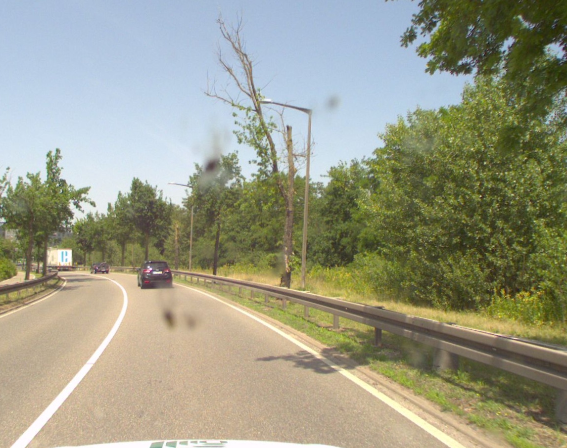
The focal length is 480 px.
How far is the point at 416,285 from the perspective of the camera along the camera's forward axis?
16969mm

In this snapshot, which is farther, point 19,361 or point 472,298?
point 472,298

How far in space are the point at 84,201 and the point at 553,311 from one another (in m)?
30.9

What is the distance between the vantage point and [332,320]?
425 inches

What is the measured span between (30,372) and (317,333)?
533 cm

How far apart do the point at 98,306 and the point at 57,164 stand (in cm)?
2344

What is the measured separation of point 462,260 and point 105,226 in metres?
61.4

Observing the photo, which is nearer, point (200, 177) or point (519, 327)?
point (519, 327)

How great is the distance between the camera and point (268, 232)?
51989 mm

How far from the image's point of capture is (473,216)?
57.5 ft

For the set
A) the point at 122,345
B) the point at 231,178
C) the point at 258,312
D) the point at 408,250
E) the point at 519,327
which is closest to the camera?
the point at 122,345

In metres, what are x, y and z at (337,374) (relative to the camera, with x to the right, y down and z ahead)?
(0.67, 2.00, 6.61)

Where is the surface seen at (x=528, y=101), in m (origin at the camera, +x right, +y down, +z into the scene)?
(2.41, -1.22, 5.69)

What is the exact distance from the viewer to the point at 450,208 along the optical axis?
15.1 meters

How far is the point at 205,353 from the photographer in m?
7.82

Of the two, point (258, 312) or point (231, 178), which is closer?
point (258, 312)

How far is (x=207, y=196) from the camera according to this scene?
1055 inches

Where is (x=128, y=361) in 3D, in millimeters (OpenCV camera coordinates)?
(-2442, 2128, 7065)

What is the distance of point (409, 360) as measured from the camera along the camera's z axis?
23.6 ft

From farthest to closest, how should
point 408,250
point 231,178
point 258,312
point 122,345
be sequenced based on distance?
point 231,178, point 408,250, point 258,312, point 122,345

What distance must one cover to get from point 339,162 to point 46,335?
115ft

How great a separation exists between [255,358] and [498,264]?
952 centimetres

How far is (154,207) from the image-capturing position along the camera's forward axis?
48.3m
